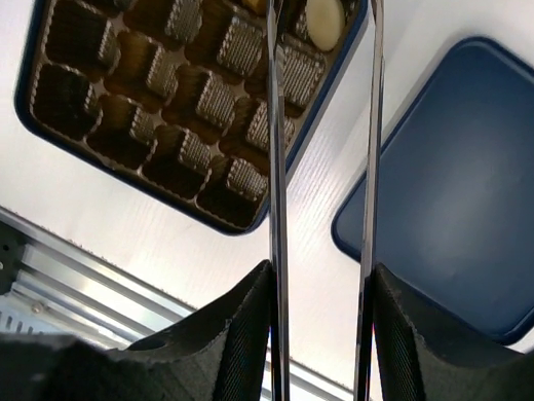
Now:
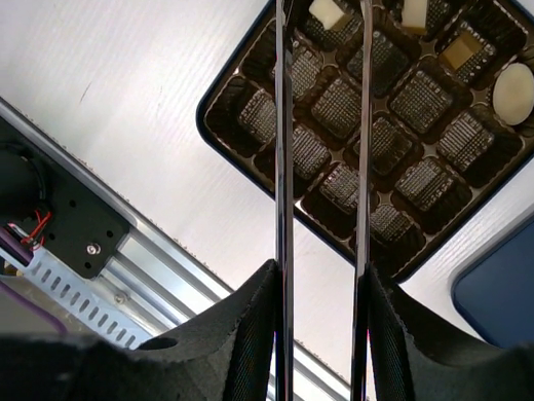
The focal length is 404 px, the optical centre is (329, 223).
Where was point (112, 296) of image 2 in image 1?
[28, 308]
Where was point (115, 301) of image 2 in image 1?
[32, 312]
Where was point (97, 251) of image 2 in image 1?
[0, 267]
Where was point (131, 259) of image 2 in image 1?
[38, 269]
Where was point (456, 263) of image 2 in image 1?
[331, 204]
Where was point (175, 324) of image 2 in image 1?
[95, 323]
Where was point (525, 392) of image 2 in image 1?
on the gripper
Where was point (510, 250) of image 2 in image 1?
[379, 177]
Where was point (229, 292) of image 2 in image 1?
[133, 280]
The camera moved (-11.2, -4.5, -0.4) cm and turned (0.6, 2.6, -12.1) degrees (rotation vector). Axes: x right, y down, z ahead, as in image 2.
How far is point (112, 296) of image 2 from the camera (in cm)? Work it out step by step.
In image 1: (28, 308)
Lens distortion: small
With the camera's turn undone = (28, 308) rotated by (-0.6, -2.6, 12.1) degrees = (-14, 246)
Disparity in x = -14 - 112 = -126 px
Pixels from centre = -14 - 329 = -343 px
Depth = (focal length × move right - pixels from centre × move ahead) / disparity = (404 × (-11.2) - (-343) × (-0.4)) / (-126) = (-4524.8 - 137.2) / (-126) = -4662 / (-126) = 37.0 cm
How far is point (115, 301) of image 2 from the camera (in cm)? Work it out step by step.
In image 1: (32, 312)
Lens distortion: small
With the camera's turn undone = (32, 312) rotated by (-0.6, -2.6, 12.1) degrees = (-11, 251)
Disparity in x = -11 - 115 = -126 px
Pixels from centre = -11 - 329 = -340 px
Depth = (focal length × move right - pixels from centre × move ahead) / disparity = (404 × (-11.2) - (-340) × (-0.4)) / (-126) = (-4524.8 - 136) / (-126) = -4660.8 / (-126) = 37.0 cm
